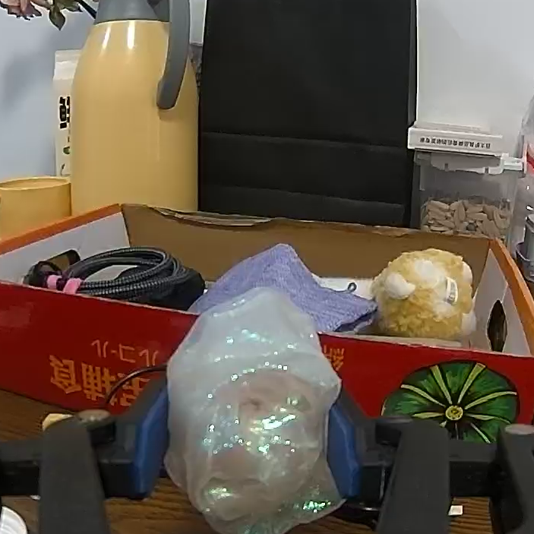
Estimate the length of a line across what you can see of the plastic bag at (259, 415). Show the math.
Physical size ≈ 3.5 cm
Opposite edges: (169, 417), (327, 414)
Size in pixels = sqrt((327 - 169)^2 + (417 - 414)^2) = 158 px
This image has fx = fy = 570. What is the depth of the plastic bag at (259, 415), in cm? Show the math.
Depth = focal length * physical size / size in pixels = 570 * 3.5 / 158 = 12.6 cm
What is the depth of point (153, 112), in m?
0.542
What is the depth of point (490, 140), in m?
0.515
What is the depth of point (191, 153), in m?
0.591
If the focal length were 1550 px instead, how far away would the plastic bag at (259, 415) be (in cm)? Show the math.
Depth = focal length * physical size / size in pixels = 1550 * 3.5 / 158 = 34.3 cm
